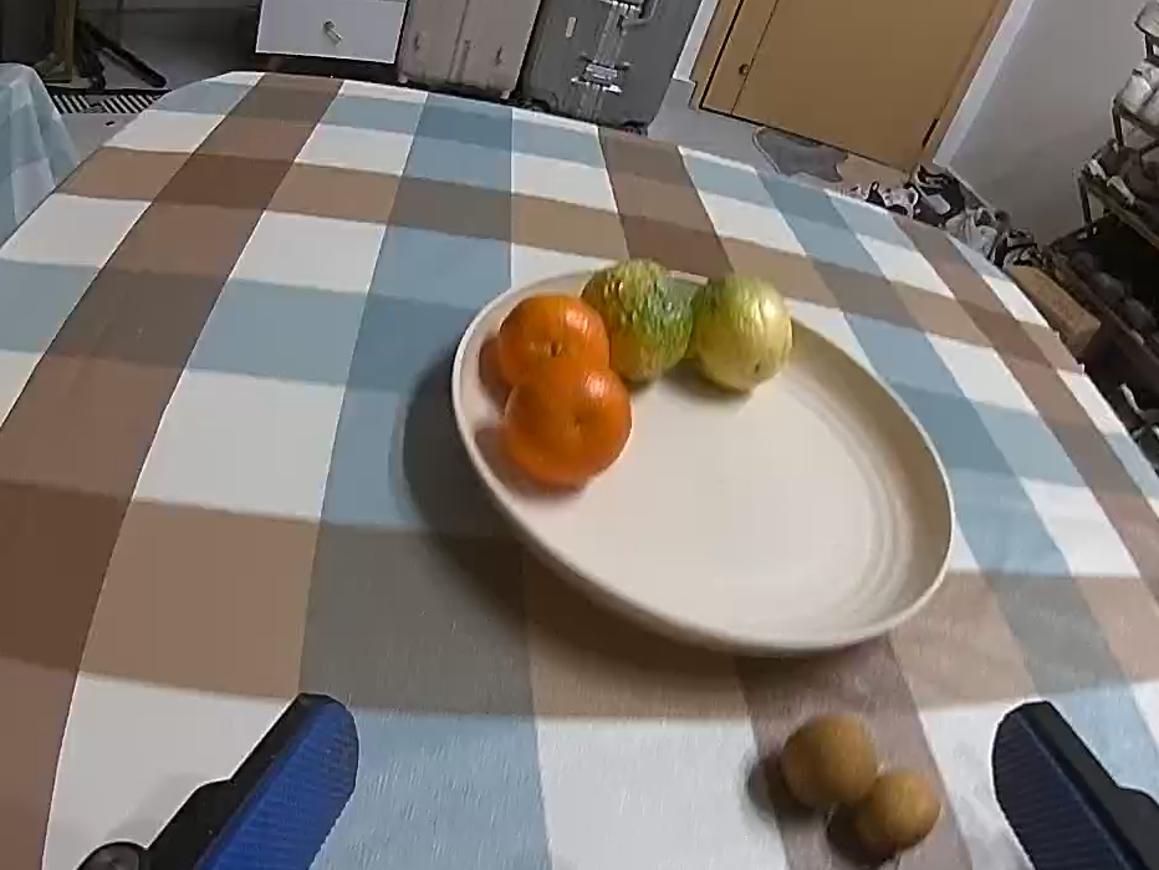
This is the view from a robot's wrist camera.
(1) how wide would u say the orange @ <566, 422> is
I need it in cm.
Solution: The orange @ <566, 422>: about 4.8 centimeters.
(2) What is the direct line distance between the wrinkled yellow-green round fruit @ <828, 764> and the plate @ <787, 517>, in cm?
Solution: It's about 12.8 centimeters.
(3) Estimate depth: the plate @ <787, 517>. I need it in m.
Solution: Roughly 0.327 meters.
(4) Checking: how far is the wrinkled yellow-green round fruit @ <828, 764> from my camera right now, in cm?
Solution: 22.2 centimeters or so.
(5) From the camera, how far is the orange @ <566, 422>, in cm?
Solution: The depth is 27.0 centimeters.
